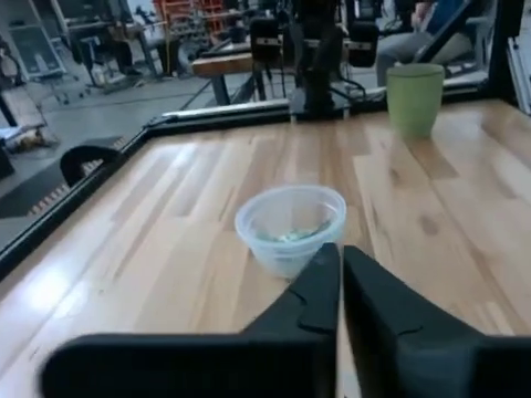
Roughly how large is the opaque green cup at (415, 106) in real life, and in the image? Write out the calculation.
Actual size ≈ 11.4 cm
Edge pixels: (415, 64), (415, 136)
Size in the image = 136 - 64 = 72 px
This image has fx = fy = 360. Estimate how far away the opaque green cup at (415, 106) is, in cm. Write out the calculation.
Distance from the camera = focal length * actual size / size in the image = 360 * 11.4 / 72 = 57.0 cm
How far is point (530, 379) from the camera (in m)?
0.036
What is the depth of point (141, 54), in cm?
446.9
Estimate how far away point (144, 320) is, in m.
0.323
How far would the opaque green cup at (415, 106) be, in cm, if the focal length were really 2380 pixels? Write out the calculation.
Distance from the camera = focal length * actual size / size in the image = 2380 * 11.4 / 72 = 376.8 cm
